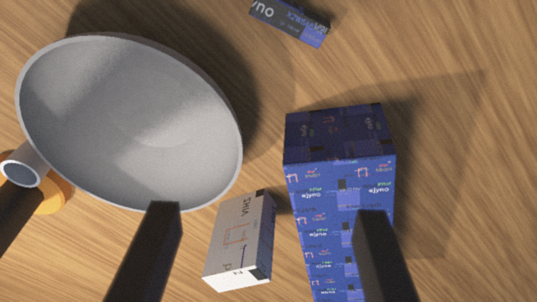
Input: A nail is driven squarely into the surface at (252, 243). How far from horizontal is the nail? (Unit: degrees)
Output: 0 deg
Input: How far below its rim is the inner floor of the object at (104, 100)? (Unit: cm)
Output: 5.0 centimetres
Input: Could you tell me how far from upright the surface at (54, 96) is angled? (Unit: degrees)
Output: 45 deg
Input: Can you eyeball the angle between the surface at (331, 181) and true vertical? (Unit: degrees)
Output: 90 deg
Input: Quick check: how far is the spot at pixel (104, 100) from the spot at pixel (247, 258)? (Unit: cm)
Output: 20.7 centimetres
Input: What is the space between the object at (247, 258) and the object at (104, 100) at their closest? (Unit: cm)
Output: 4.7 centimetres
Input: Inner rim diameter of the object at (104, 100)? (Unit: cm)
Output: 18.6 centimetres
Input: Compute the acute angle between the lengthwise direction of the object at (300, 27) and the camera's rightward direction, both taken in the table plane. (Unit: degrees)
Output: 26 deg
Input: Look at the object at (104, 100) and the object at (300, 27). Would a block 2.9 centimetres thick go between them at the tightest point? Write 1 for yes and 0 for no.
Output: 1
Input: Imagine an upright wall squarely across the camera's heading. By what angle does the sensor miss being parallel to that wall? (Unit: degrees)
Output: 49 deg
